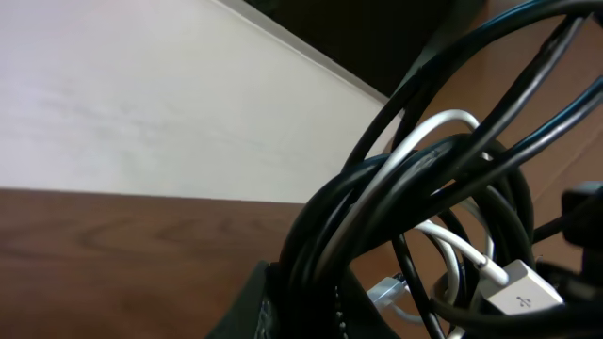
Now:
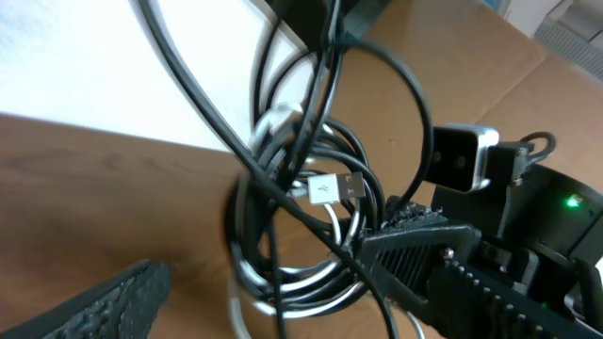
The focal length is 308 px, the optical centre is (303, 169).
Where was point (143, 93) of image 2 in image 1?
[247, 164]
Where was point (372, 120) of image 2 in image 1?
hidden
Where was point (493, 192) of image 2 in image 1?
moved
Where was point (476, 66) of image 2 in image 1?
[579, 78]
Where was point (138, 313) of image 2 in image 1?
on the gripper
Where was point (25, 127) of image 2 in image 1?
[167, 205]
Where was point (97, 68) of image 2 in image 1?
[213, 150]
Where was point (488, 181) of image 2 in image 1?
moved
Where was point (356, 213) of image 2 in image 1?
moved
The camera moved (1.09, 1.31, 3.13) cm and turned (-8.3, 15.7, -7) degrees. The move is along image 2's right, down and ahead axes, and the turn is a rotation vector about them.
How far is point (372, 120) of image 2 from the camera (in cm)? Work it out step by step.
In image 1: hidden, so can't triangulate
Depth ≈ 90.0 cm
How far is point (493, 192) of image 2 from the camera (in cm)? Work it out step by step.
In image 1: it moved, so can't triangulate
Depth ≈ 19.3 cm
